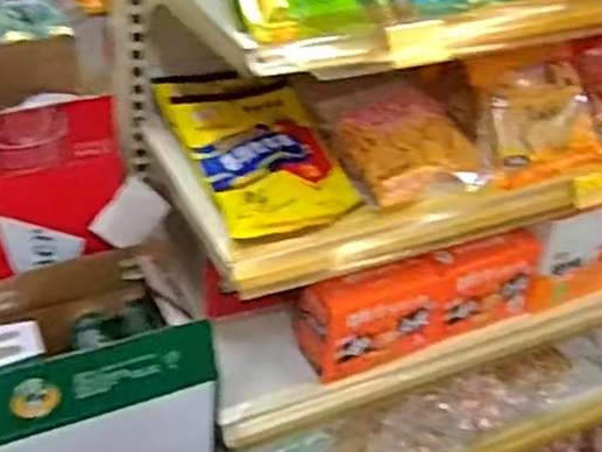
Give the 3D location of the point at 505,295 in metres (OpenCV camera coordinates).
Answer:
(0.274, 0.089, 1.100)

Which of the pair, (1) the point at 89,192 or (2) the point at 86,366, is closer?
(2) the point at 86,366

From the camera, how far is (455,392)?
1.193 m

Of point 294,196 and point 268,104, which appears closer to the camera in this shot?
point 294,196

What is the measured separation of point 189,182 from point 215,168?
0.041 m

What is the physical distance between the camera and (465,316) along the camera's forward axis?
1077 mm

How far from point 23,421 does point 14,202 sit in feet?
1.001

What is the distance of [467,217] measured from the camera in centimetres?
97.0

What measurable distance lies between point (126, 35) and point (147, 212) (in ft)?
0.761

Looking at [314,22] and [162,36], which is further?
[162,36]

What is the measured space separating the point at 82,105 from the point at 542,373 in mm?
825

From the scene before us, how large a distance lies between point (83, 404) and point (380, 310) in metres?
0.372

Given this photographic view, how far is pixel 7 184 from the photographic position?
0.992 m

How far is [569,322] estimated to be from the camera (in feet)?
4.065

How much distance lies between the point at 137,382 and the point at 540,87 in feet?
1.905

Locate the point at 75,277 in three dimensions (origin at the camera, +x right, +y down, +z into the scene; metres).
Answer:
(-0.271, 0.061, 0.926)

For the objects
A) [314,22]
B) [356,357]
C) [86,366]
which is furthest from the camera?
[356,357]

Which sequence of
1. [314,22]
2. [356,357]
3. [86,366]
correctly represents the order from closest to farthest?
[314,22]
[86,366]
[356,357]

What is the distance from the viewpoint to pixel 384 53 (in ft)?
2.349

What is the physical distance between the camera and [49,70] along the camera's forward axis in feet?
3.515

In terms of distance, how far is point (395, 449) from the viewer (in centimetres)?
118.6

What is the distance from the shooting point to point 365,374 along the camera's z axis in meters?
1.038

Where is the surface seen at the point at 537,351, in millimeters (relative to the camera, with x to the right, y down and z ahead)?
(353, 184, 1245)
